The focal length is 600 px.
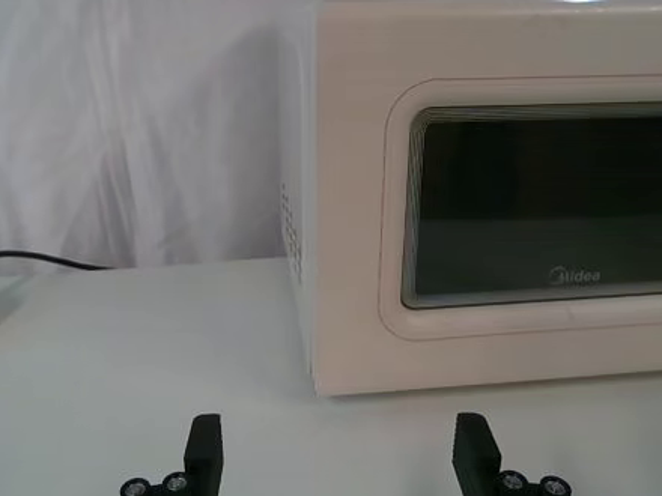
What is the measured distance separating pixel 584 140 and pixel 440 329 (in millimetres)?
139

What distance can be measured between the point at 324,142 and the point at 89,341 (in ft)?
0.917

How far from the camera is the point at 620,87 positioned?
1.081ft

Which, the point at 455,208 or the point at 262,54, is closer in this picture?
the point at 455,208

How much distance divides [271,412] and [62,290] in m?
0.276

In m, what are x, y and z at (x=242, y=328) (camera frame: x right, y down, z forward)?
(-0.073, 0.066, 0.490)

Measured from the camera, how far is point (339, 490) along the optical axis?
12.85 inches

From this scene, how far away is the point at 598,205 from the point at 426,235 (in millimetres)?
108

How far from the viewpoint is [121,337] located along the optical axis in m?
0.474

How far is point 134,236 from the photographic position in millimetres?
657

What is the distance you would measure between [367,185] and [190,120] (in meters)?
0.358

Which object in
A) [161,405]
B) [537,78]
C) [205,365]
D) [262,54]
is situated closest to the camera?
[537,78]

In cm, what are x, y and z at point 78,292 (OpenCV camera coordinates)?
(-23.6, 4.1, 54.8)

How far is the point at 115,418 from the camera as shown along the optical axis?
0.382m

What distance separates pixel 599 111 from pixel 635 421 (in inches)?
7.63

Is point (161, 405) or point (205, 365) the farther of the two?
point (205, 365)

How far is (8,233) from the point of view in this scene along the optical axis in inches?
24.81

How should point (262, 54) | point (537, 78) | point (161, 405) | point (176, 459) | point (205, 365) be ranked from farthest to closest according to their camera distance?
point (262, 54) > point (205, 365) > point (161, 405) > point (176, 459) > point (537, 78)

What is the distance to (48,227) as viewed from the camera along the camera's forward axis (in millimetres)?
636

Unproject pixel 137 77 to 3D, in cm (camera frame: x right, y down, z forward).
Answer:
(-19.9, -17.5, 59.8)

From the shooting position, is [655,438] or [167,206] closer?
[655,438]

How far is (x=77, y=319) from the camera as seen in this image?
0.502 meters

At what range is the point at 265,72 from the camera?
24.28 inches
